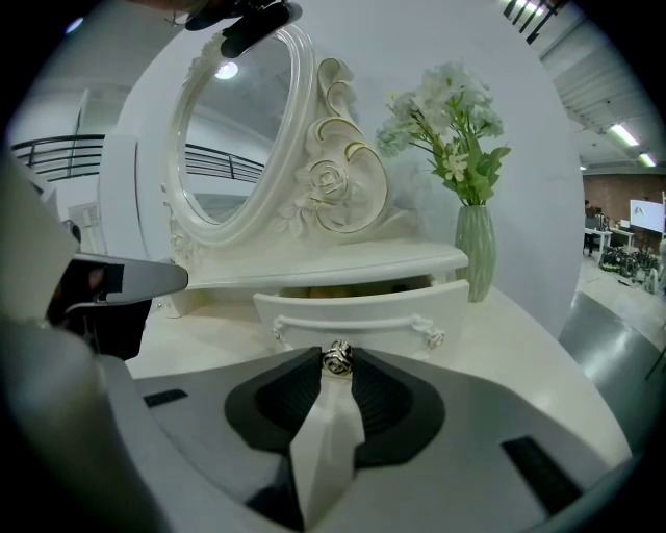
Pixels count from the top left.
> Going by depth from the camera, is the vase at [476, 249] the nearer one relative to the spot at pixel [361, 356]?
nope
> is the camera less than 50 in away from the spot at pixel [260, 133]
nope
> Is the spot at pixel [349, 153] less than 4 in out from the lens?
nope
